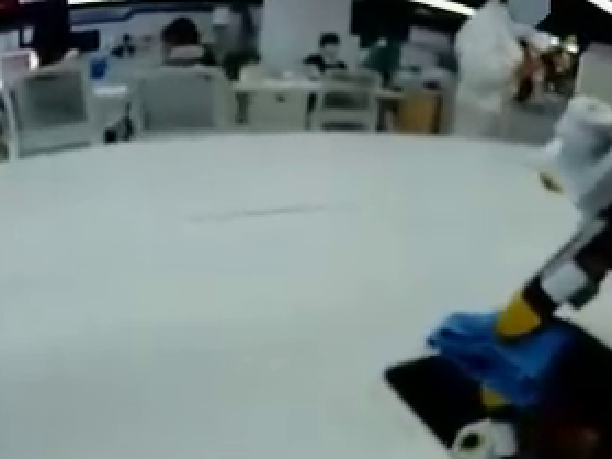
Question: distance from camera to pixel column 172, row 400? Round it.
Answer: 0.30 metres

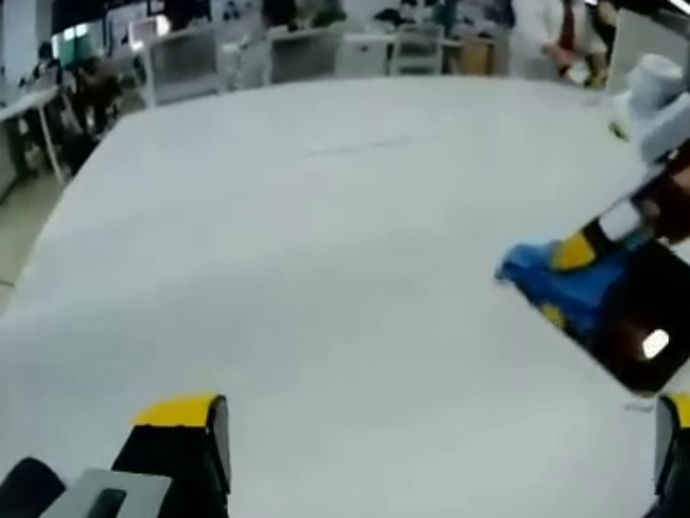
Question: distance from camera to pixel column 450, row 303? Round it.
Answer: 0.30 metres

